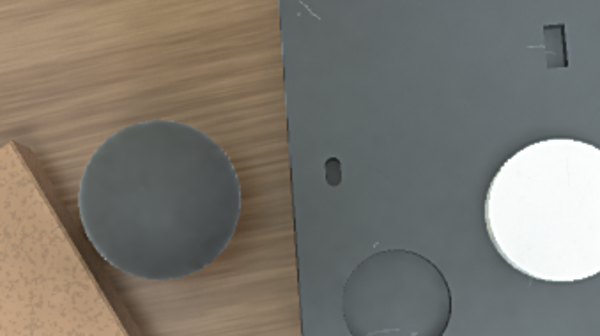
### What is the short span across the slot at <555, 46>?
5mm

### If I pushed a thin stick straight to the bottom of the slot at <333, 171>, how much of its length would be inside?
6mm

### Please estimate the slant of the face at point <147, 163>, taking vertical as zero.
69°

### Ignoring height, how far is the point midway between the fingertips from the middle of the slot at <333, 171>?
80mm

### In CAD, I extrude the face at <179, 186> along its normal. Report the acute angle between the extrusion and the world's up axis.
25°

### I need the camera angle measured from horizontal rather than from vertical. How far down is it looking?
82°

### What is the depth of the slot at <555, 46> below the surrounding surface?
4mm

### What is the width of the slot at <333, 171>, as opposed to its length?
4mm

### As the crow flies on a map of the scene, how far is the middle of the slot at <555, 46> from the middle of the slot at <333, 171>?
65mm

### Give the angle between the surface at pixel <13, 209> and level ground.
0°

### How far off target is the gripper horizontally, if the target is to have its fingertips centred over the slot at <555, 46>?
129mm

